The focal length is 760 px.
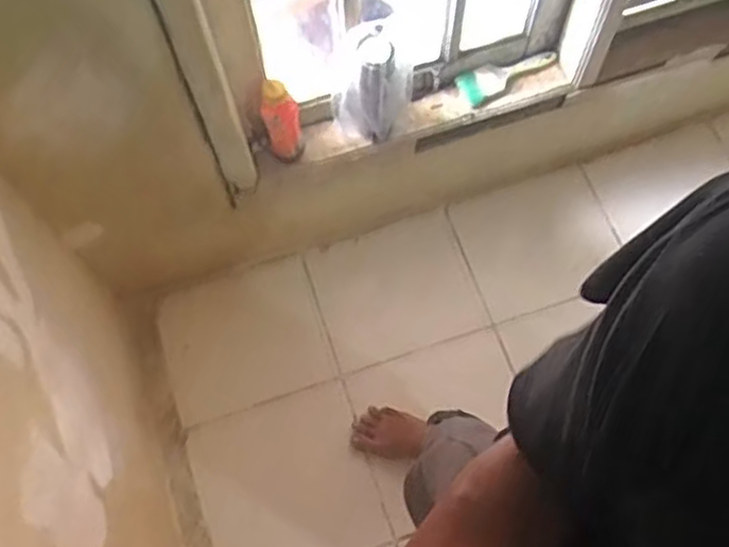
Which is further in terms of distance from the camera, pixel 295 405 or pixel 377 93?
pixel 295 405

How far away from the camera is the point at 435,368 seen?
1.329m

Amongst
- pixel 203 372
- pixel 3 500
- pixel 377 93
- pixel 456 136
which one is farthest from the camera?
pixel 203 372

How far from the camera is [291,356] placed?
4.730ft

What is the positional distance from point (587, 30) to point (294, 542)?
960mm

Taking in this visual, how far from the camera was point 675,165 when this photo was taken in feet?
5.310

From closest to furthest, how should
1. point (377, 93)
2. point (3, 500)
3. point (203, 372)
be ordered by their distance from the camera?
1. point (3, 500)
2. point (377, 93)
3. point (203, 372)

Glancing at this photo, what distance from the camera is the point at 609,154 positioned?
4.947 feet

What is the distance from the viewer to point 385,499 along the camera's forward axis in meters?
1.259

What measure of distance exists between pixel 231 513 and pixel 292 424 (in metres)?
0.170

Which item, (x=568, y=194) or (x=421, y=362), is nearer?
(x=421, y=362)

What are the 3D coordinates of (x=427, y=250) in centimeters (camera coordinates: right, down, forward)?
(12.4, -4.6, 149.9)

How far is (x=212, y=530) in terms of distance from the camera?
1241mm

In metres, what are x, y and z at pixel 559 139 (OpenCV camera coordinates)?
(0.359, -0.245, 1.382)

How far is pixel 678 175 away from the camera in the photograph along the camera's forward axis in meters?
1.636

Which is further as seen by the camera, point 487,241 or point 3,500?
point 487,241

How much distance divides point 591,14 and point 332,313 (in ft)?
2.276

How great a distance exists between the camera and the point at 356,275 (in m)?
1.465

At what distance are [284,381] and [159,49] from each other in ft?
2.475

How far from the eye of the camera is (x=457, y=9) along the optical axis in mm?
1081

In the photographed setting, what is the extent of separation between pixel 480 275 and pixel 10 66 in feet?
3.188

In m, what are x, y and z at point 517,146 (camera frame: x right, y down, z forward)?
(0.274, -0.228, 1.350)

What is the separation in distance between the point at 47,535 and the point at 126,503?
254mm
